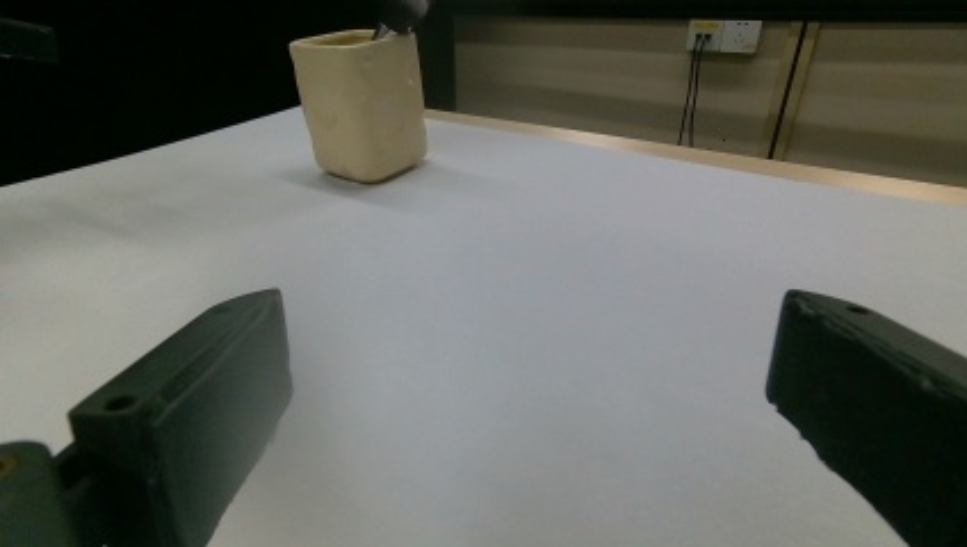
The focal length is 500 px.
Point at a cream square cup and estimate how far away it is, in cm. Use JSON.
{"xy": [356, 74], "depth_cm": 36.3}
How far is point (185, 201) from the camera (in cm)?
40.7
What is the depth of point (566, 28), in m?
1.471
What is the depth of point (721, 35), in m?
1.261
